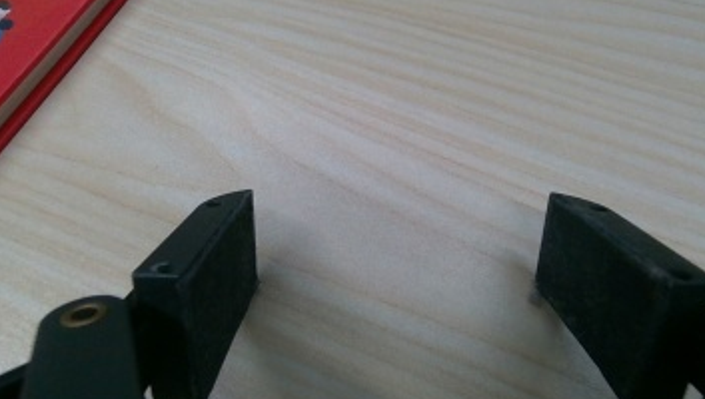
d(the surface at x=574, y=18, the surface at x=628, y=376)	0.129 m
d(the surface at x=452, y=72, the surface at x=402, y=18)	0.030 m
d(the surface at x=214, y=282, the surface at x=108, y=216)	0.061 m
